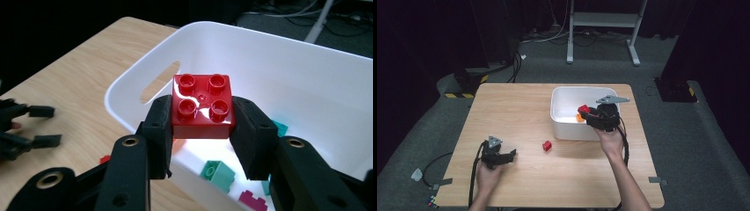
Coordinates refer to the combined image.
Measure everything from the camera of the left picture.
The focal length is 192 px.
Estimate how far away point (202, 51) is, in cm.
28.7
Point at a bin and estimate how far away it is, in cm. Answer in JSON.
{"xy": [132, 88], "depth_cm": 22.2}
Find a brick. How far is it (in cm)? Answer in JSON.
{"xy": [202, 106], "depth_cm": 10.0}
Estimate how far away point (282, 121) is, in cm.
29.2
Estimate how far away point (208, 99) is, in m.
0.10
